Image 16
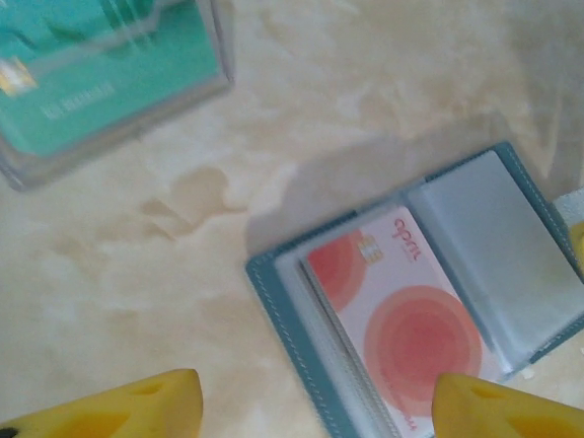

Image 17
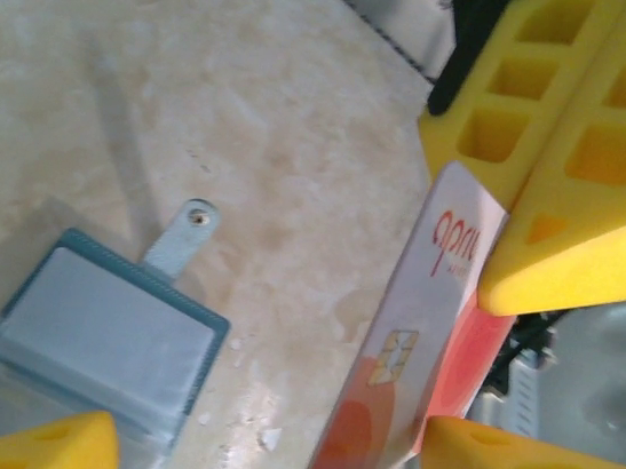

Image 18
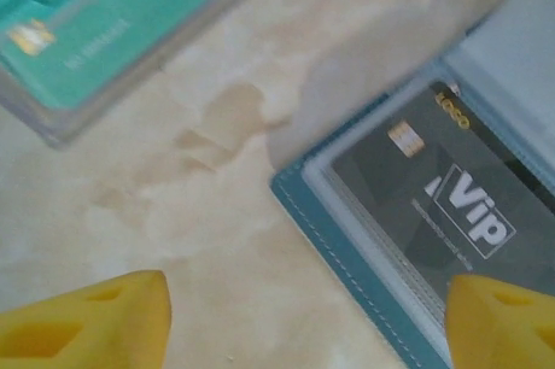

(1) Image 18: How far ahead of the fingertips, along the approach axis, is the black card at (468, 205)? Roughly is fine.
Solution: 7cm.
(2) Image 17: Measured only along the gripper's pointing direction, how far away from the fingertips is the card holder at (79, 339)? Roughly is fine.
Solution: 11cm.
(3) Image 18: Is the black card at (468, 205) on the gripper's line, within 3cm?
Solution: No.
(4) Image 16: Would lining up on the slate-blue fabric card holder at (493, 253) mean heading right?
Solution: Yes.
